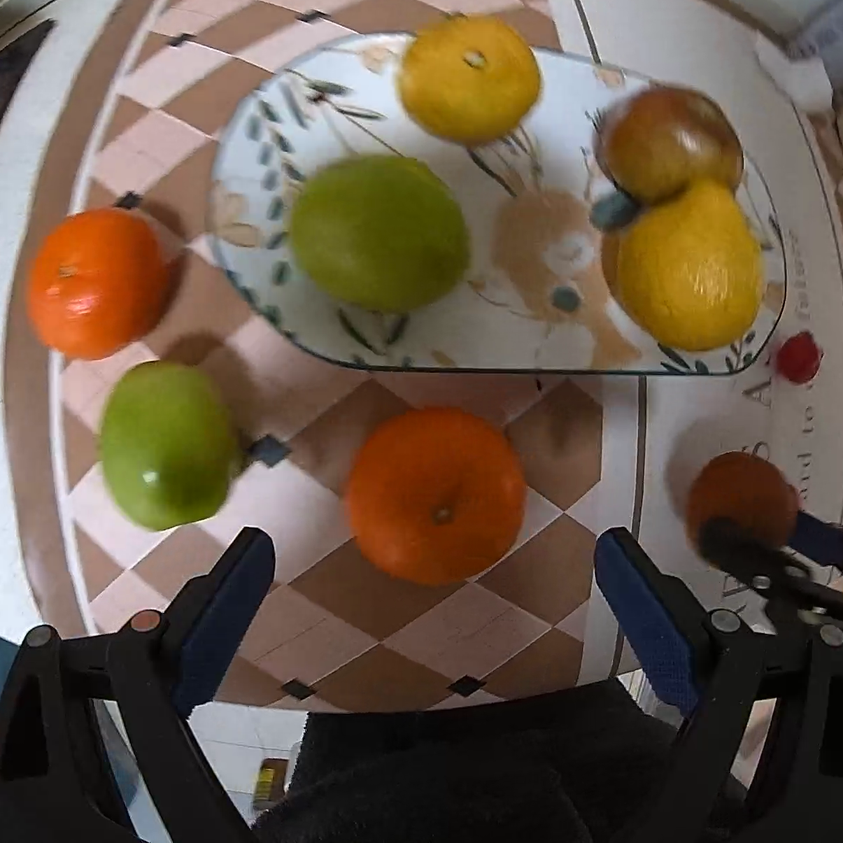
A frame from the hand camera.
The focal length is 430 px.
Q1. Copying the photo's arrangement of the yellow citrus and the orange tangerine @ x=96, y=282 onto a shelf, which side would the yellow citrus occupy, left or right?
A: left
B: right
A1. B

Q2. Which piece, right or left, would the yellow citrus land in if the picture were sliced top to bottom at a point between the yellow citrus and the brownish apple @ x=670, y=137?
A: right
B: left
A2. B

Q3. Which of the yellow pear-shaped fruit @ x=691, y=266 or the larger orange @ x=437, y=493 has the larger y coordinate if y increases downward in the image?
A: the larger orange
B: the yellow pear-shaped fruit
A3. A

Q4. With the camera held level facing south, which way from centre lies the brownish apple @ x=670, y=137, east or west?
A: west
B: east
A4. A

Q5. Plotting raw top-origin pixel (x, y) centers on a standard y-up chart, which point sits nearer the chart's bottom, the yellow citrus or the larger orange @ x=437, y=493?
A: the yellow citrus
B: the larger orange
A5. A

